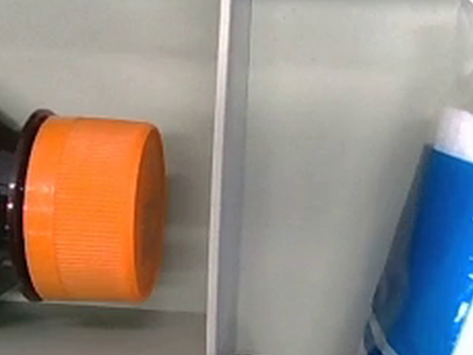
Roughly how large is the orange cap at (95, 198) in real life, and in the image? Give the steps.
True span ≈ 2.8 cm
Endpoints: (95, 120), (95, 300)
Span in the image = 300 − 120 = 180 px
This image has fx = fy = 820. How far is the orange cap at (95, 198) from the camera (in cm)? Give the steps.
Distance = focal length × true span / span in the image = 820 × 2.8 / 180 = 12.8 cm
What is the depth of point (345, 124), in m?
0.152
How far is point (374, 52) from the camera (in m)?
0.147
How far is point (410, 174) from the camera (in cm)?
15.2
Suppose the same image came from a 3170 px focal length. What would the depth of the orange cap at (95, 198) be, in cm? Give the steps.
Distance = focal length × true span / span in the image = 3170 × 2.8 / 180 = 49.3 cm
